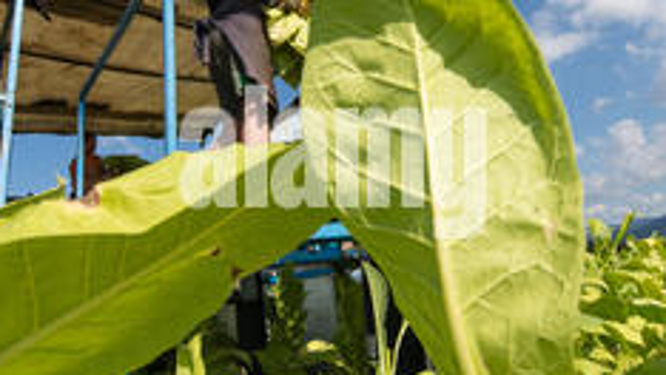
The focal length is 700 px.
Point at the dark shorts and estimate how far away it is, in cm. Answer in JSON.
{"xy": [229, 72], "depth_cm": 363.9}
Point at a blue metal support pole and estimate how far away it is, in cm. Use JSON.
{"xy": [12, 83], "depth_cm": 397.4}
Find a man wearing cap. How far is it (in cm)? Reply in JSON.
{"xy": [243, 24], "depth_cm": 353.4}
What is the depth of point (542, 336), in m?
0.848
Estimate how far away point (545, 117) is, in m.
0.856
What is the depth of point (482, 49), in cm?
86.4
